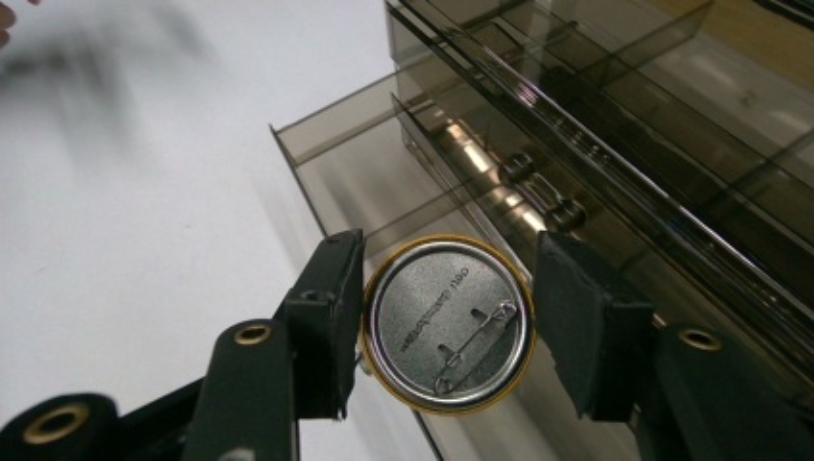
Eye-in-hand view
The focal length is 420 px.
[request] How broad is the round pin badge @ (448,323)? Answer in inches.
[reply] 1.4 inches
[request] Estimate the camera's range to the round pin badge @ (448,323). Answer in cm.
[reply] 8.6 centimeters
